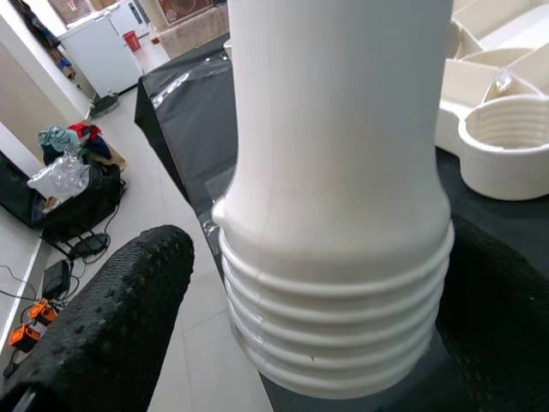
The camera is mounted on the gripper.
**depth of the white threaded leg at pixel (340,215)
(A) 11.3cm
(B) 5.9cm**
B

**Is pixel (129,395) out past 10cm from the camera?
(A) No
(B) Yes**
A

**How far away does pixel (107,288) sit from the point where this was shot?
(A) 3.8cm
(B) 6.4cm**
B

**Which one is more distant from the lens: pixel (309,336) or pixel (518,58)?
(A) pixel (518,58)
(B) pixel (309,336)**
A

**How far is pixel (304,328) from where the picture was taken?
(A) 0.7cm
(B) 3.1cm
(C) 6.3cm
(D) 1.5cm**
C

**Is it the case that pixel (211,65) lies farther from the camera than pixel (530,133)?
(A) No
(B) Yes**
B

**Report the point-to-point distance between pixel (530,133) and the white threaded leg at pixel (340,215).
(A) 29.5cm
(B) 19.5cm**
B

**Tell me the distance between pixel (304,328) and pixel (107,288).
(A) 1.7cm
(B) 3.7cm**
B

